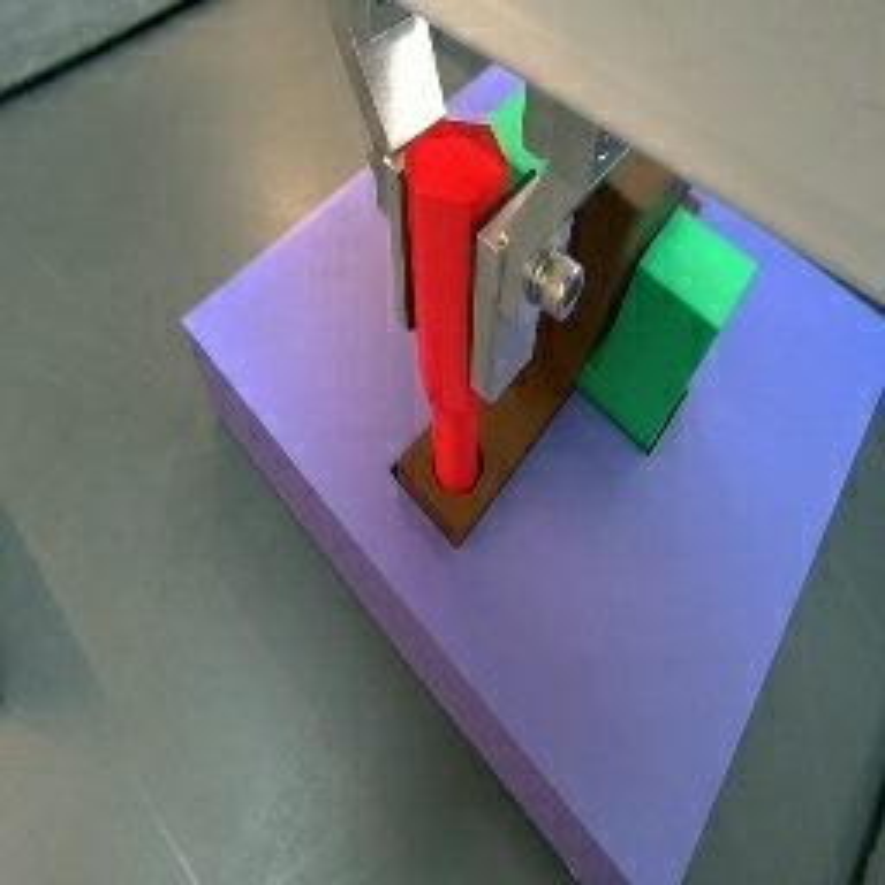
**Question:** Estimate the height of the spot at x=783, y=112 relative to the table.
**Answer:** Its height is 20 cm.

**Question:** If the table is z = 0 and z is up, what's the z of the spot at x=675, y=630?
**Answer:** Its height is 5 cm.

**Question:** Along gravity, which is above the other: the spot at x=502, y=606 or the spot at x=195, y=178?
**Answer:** It's the spot at x=502, y=606.

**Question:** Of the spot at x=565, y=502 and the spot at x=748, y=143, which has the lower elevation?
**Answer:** The spot at x=565, y=502 is lower.

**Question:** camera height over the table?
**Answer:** The camera is at 23 cm.

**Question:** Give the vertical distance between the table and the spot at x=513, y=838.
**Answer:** It's 0 cm up.

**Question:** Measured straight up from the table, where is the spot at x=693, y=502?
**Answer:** It's 5 cm up.

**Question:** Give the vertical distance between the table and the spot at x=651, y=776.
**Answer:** It's 6 cm up.

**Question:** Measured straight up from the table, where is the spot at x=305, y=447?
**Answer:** It's 5 cm up.

